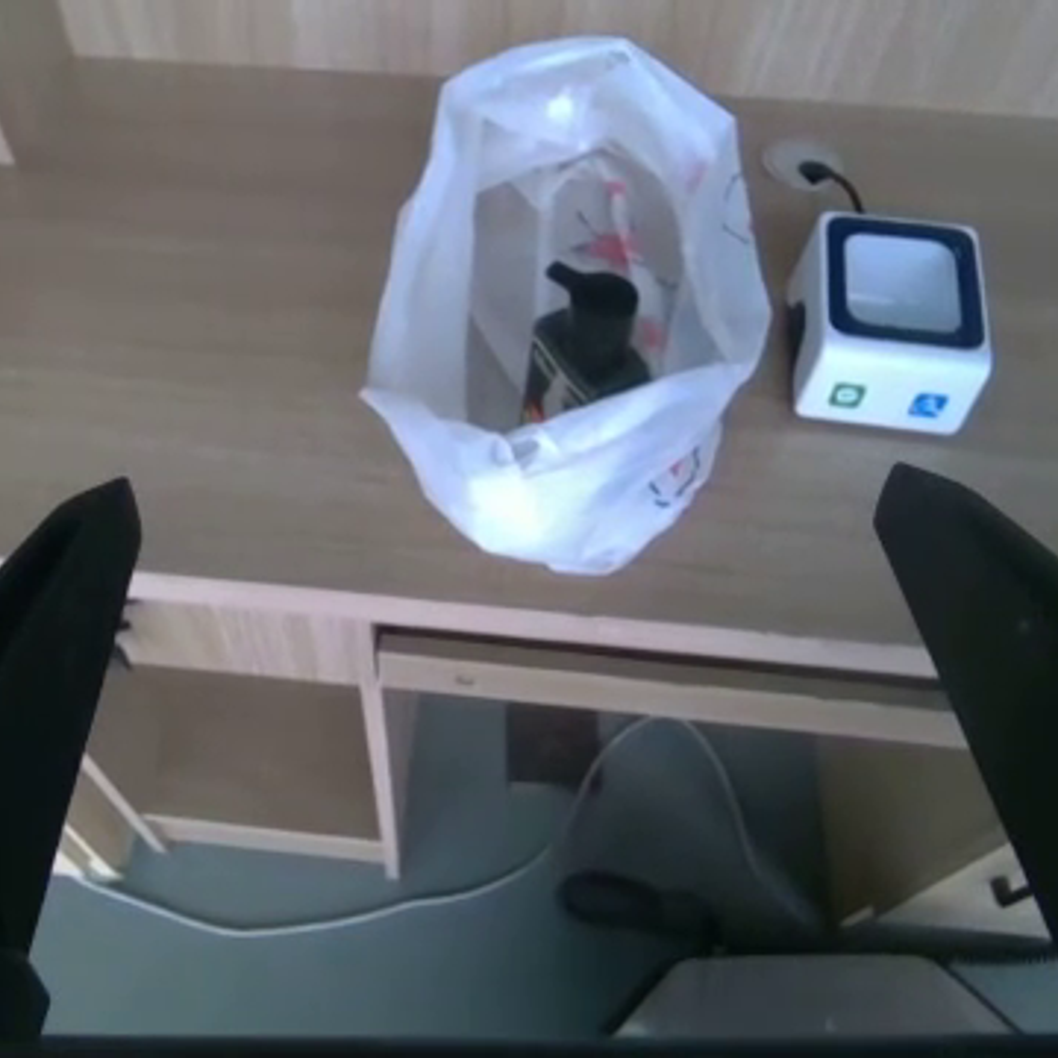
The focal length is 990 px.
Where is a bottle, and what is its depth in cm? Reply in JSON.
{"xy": [586, 365], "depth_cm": 45.0}
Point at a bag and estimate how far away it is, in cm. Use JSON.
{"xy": [580, 174], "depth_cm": 65.5}
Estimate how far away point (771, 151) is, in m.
0.696
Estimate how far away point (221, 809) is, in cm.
103.1
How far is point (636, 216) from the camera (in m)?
0.630
